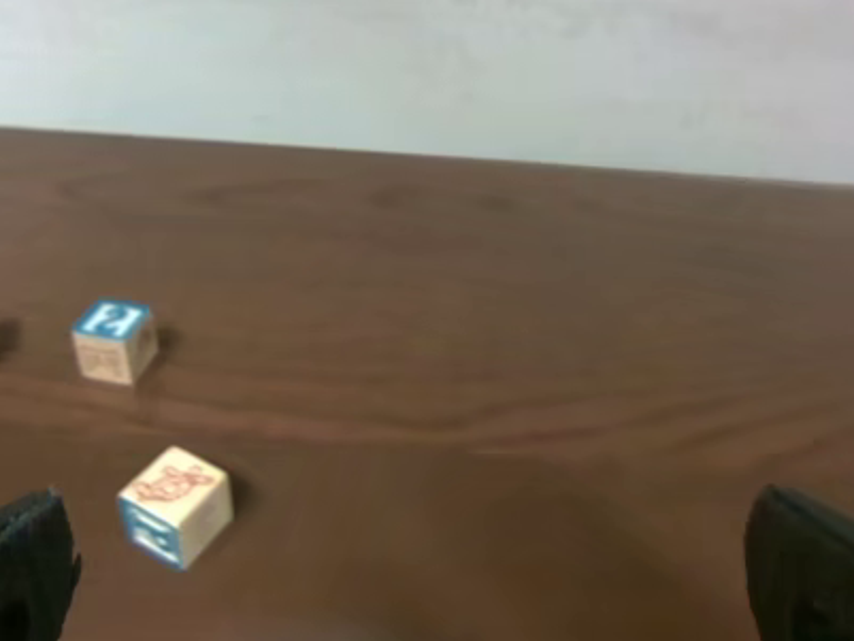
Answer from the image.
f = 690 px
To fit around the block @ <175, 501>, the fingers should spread 38 millimeters.
